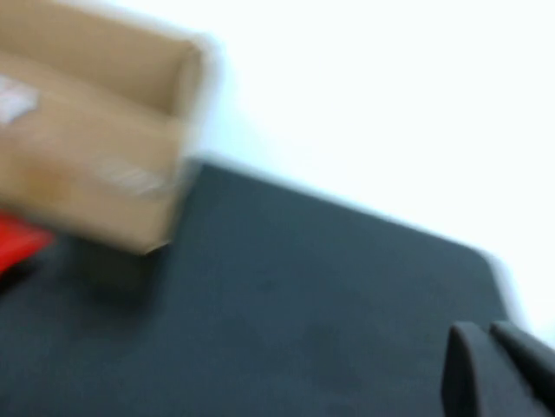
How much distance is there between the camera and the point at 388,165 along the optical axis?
0.774 m

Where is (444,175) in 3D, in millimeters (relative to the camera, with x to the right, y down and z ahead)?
(248, -66, 777)

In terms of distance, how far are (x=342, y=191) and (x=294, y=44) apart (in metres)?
0.239

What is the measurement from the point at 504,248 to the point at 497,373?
0.834m

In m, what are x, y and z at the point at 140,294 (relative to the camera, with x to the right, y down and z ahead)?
(-0.142, 0.079, 0.554)

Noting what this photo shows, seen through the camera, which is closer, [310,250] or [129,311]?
[129,311]

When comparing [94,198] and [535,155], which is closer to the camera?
[94,198]

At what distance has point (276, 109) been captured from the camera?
2.404 ft

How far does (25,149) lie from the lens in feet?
1.611

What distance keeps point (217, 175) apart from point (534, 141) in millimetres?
442

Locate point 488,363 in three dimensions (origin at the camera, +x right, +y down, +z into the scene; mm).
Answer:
(38, 26, 94)

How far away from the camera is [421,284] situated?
0.731 meters

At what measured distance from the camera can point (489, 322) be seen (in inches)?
28.60

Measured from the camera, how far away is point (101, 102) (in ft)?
1.486

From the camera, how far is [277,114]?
0.736 metres

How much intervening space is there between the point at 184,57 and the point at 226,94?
103 millimetres

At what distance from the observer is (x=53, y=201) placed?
0.546 m

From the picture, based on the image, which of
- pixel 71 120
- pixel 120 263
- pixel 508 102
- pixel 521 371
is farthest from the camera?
pixel 508 102

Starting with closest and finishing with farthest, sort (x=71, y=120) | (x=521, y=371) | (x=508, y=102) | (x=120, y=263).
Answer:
(x=521, y=371) → (x=71, y=120) → (x=120, y=263) → (x=508, y=102)

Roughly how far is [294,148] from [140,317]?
1.153 feet

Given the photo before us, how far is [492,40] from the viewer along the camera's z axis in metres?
0.657

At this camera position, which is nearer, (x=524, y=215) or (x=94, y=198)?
(x=94, y=198)

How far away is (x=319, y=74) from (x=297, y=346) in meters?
0.353
